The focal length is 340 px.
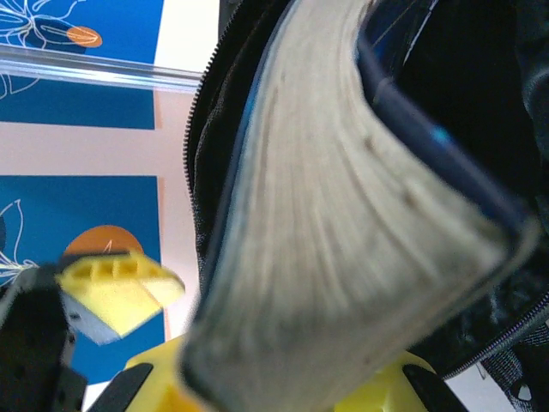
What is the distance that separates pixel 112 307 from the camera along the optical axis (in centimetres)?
19.7

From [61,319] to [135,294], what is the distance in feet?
0.16

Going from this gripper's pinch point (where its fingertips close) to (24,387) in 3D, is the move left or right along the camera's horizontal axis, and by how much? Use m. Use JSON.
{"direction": "left", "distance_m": 0.121}

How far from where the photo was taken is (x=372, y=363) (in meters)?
0.06

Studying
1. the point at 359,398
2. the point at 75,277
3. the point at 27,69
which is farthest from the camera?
the point at 27,69

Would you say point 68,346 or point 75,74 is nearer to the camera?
point 68,346

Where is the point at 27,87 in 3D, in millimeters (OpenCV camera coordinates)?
(-499, -238, 680)

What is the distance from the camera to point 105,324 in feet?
0.67

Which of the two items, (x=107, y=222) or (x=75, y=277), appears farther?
(x=107, y=222)

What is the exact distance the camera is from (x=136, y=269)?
7.71 inches

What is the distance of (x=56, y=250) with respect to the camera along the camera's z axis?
0.65 metres

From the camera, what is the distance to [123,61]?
0.73 meters

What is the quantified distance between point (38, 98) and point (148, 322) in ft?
1.69

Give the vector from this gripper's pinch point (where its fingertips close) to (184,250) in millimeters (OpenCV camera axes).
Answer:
(-193, 66, 649)

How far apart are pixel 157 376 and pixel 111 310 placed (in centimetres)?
16.1

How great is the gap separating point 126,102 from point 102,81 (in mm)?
64

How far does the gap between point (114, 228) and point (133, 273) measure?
0.56 meters

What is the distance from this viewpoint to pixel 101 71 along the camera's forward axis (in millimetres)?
726

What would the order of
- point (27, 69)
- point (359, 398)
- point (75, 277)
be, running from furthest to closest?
1. point (27, 69)
2. point (75, 277)
3. point (359, 398)

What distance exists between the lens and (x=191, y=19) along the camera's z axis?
62.4cm

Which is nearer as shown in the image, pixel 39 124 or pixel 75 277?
pixel 75 277

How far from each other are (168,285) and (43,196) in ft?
2.00

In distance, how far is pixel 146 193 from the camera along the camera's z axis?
2.405 feet

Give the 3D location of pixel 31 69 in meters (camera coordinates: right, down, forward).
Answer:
(-0.487, -0.275, 0.674)

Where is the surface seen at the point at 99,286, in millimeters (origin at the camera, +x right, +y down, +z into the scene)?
(-95, 45, 185)

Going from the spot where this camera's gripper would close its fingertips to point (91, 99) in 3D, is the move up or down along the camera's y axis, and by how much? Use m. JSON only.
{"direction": "up", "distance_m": 0.263}

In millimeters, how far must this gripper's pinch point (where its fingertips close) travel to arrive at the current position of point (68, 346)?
175
